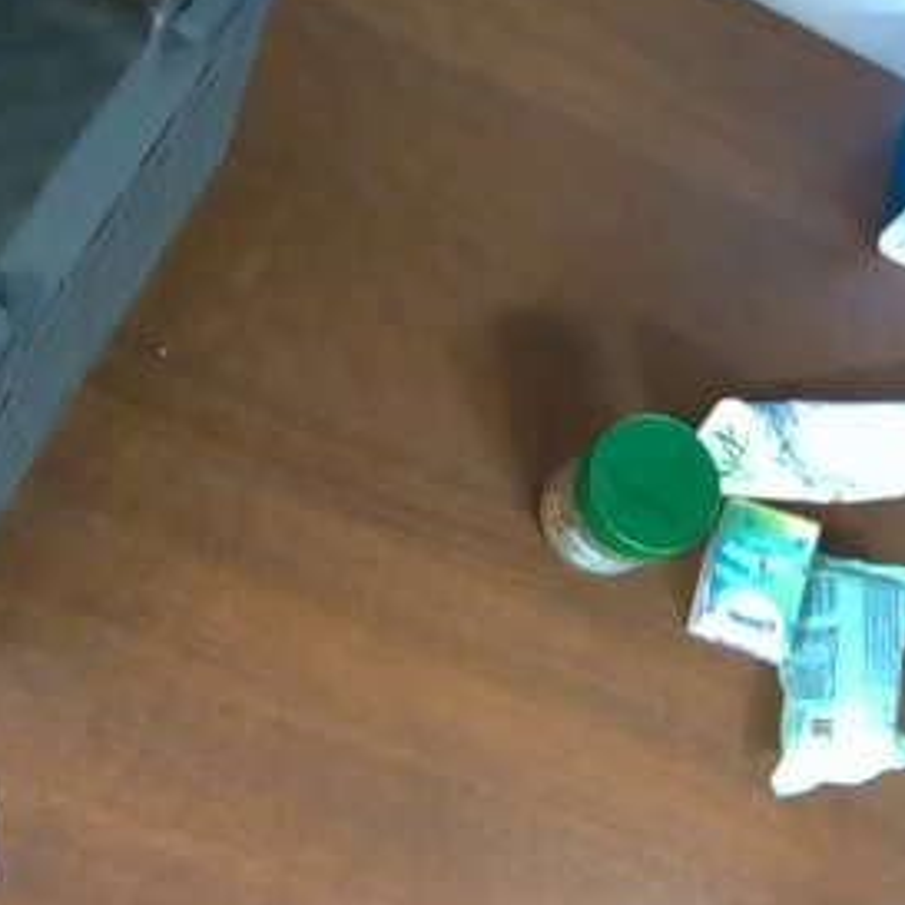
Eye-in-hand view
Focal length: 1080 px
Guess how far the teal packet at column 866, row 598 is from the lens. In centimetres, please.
56.1 cm
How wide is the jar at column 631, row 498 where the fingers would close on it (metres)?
0.059 m
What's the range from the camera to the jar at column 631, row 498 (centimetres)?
50.1 cm
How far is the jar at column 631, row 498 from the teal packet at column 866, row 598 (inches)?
6.1 in
